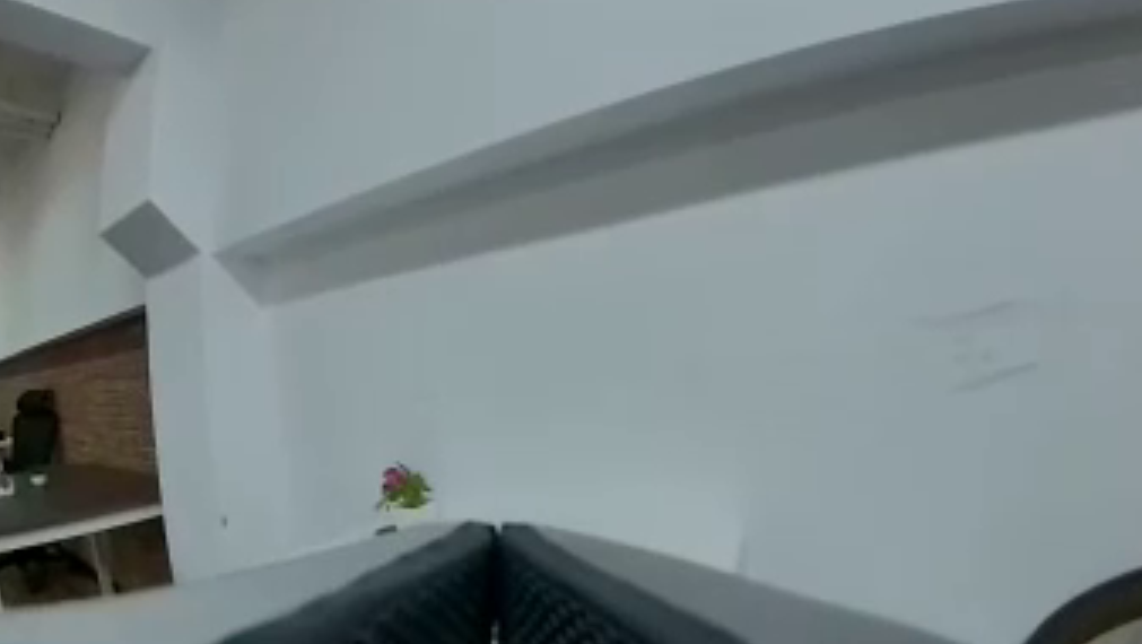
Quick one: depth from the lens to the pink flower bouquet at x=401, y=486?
~1016 mm

